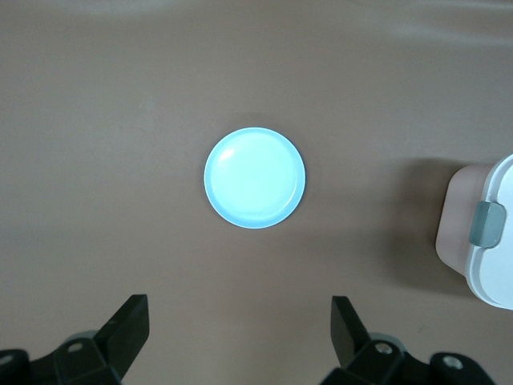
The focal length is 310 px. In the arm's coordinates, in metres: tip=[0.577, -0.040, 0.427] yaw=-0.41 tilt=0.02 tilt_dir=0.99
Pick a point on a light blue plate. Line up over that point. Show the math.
Light blue plate: pixel (255, 168)
Going straight down, the gripper lands at: (253, 214)
Offset right in the image ≈ 0.006 m
Offset up in the image ≈ 0.087 m
Image right, in the arm's axes = (cos(yaw), sin(yaw)) = (cos(-0.41), sin(-0.41)) = (0.917, -0.399)
Image up, in the arm's axes = (-sin(yaw), cos(yaw)) = (0.399, 0.917)
Move = offset right * image right + offset up * image up = 0.006 * (0.917, -0.399) + 0.087 * (0.399, 0.917) = (0.040, 0.077) m
Goal = tip + move = (0.577, -0.040) + (0.040, 0.077) = (0.617, 0.037) m
Length of the move = sqrt(0.040^2 + 0.077^2) = 0.087 m
Lined up before moving (within 0.02 m)? 0.087 >= 0.02, so no
